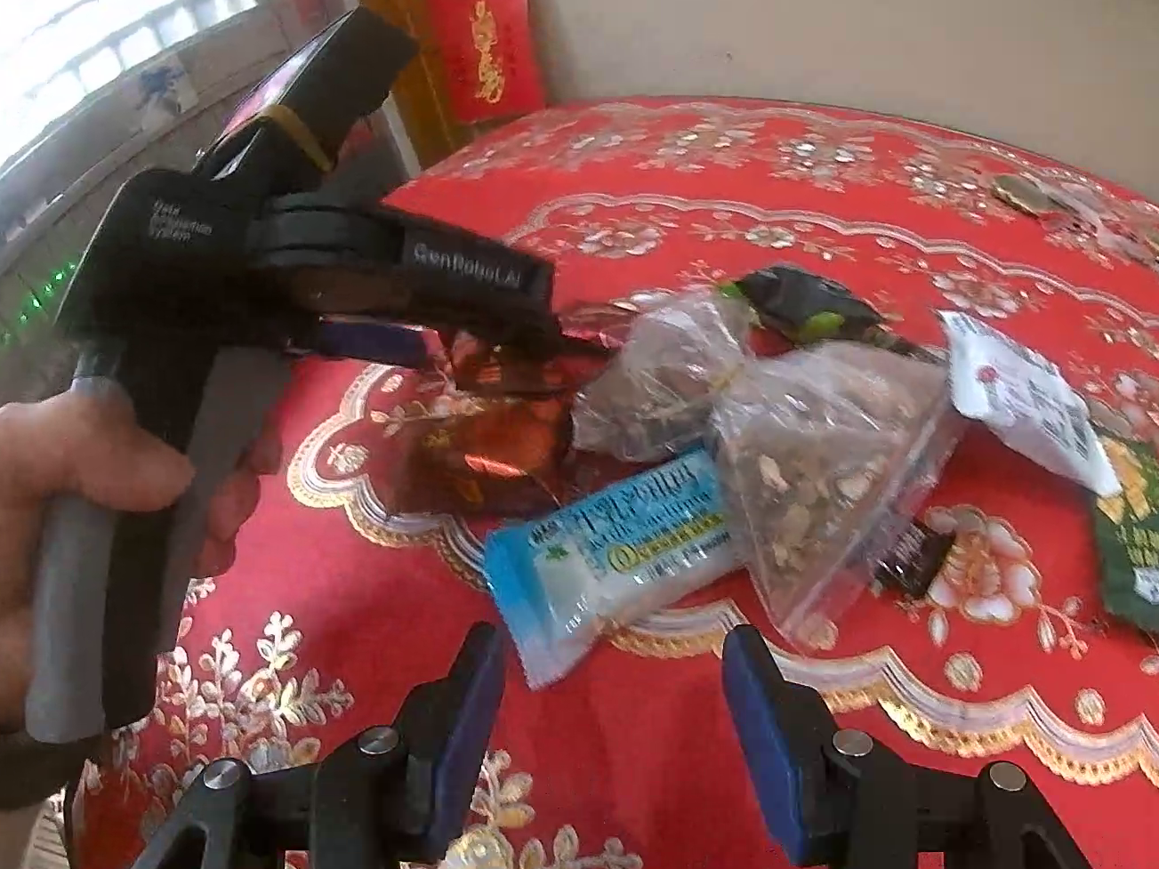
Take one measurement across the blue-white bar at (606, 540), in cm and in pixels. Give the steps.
Real size ~ 3.7 cm
Opposite edges: (588, 495), (639, 618)
Size in the image = sqrt((639 - 588)**2 + (618 - 495)**2) = 133 px
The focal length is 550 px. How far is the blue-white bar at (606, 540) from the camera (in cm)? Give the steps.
Depth = focal length * real size / size in the image = 550 * 3.7 / 133 = 15.3 cm
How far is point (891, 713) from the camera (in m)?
0.13
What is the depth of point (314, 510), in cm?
20.9
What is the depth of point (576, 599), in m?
0.14
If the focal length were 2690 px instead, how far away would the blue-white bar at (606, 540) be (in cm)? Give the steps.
Depth = focal length * real size / size in the image = 2690 * 3.7 / 133 = 74.8 cm
